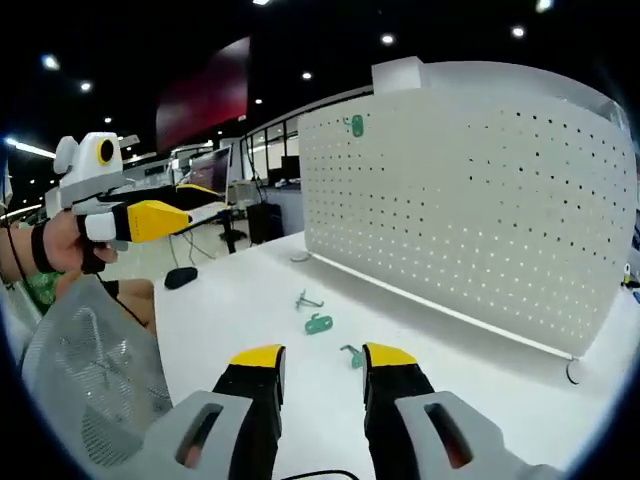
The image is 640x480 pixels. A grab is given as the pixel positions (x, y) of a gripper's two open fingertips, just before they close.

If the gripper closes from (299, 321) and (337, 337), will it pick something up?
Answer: Yes

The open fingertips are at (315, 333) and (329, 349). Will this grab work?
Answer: No

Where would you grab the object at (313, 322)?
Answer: [[295, 334], [341, 320]]

